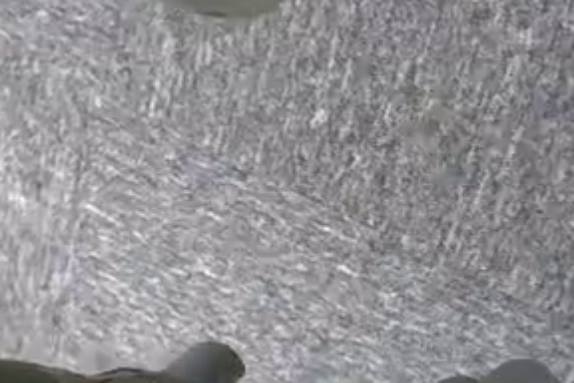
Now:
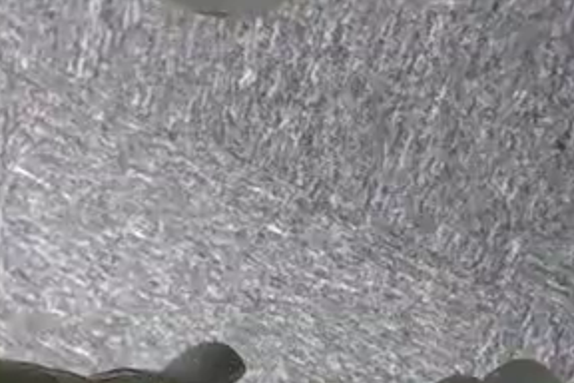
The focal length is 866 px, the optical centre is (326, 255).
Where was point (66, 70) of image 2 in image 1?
[139, 110]
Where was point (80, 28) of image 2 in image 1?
[154, 70]
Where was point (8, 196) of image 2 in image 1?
[80, 233]
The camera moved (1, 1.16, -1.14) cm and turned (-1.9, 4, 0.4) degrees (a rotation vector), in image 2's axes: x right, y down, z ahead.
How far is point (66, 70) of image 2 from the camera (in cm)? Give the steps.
In image 1: (139, 110)
Lens distortion: small
With the camera's turn undone = (139, 110) rotated by (1.9, -4, -0.4) degrees = (72, 79)
Disparity in y = 79 − 70 = 9 px, too small to triangulate
Depth by eye ≈ 84.9 cm
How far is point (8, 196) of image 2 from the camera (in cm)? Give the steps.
In image 1: (80, 233)
Lens distortion: small
With the camera's turn undone = (80, 233) rotated by (1.9, -4, -0.4) degrees = (13, 205)
Disparity in y = 205 − 196 = 9 px, too small to triangulate
Depth by eye ≈ 95.0 cm
